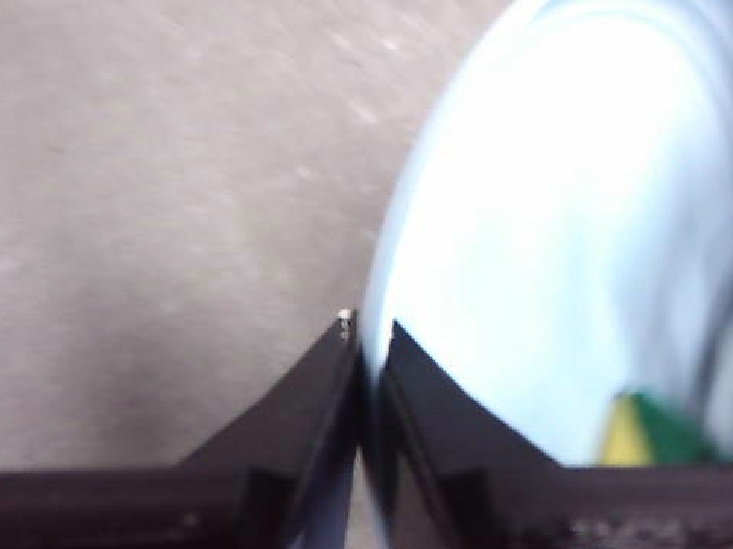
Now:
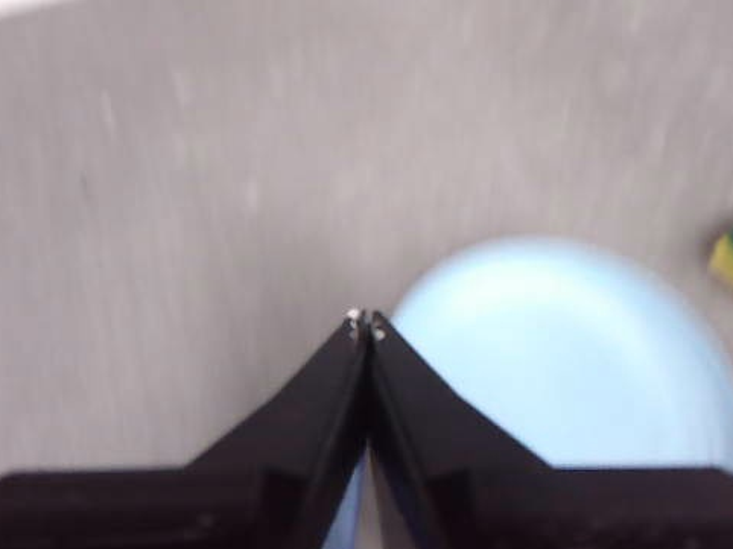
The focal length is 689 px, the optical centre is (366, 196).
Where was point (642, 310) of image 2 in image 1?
hidden
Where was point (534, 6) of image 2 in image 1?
[281, 17]
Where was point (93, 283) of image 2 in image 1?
out of view
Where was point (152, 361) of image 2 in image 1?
out of view
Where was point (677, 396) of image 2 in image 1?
hidden
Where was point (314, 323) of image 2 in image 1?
out of view
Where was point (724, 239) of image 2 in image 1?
hidden
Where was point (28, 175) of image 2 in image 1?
out of view
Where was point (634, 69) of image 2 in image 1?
[387, 96]
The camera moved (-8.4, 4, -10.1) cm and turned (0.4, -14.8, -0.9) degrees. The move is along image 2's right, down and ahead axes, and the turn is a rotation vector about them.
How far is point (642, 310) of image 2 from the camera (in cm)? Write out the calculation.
Same point in image 1: hidden, so can't triangulate
Depth by eye ~ 43.7 cm
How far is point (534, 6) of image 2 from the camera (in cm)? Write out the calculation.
Same point in image 1: (281, 17)
Lens distortion: small
With the camera's turn undone = (281, 17) rotated by (-0.4, 14.8, 0.9) degrees = (463, 22)
Shift in x = 463 - 534 = -71 px
Pixels from centre = 463 - 366 = 97 px
Depth = (focal length * move right - pixels from centre * move ahead) / shift = (689 * (-8.4) - 97 * (-10.1)) / (-71) = (-5787.6 - (-979.7)) / (-71) = -4807.9 / (-71) = 67.7 cm
